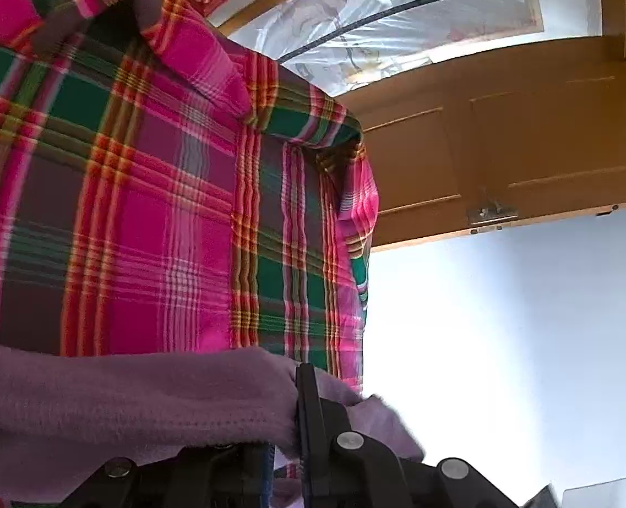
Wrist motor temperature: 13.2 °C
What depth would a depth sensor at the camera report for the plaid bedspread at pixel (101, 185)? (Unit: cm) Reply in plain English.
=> The plaid bedspread at pixel (101, 185) is at a depth of 16.7cm.
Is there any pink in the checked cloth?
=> Yes, the checked cloth has a lot of bright pink in it.
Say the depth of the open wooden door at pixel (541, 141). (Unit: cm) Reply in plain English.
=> The z-distance from the camera to the open wooden door at pixel (541, 141) is 105.7cm.
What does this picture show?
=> A black gripper is next to a piece of purple fabric, with a colourful plaid cloth and a brown panelled door behind it.
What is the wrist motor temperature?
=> 13.2 °C
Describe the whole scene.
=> The view looks tilted, with a brown panelled door at the upper right and a pale wall below it. A bright plaid cloth in pink, green and orange fills much of the left side. Purple fabric and the black parts of a gripper are along the bottom.
